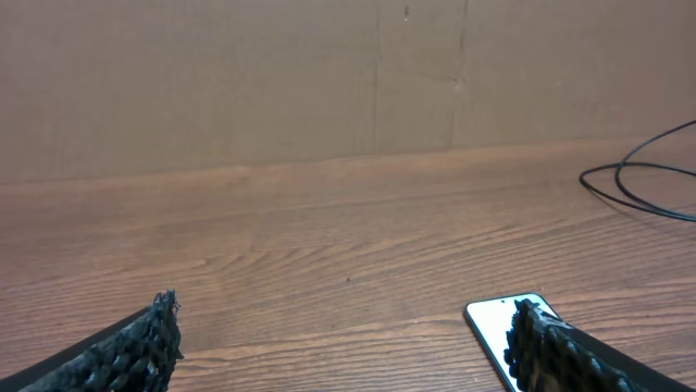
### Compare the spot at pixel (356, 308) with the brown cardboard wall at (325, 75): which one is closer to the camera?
spot at pixel (356, 308)

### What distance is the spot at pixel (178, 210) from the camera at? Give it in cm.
48.3

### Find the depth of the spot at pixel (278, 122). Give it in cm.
59.4

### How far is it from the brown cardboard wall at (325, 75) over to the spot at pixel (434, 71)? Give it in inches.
7.3

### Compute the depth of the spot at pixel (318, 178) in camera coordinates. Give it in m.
0.565

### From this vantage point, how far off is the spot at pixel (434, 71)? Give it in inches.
23.6

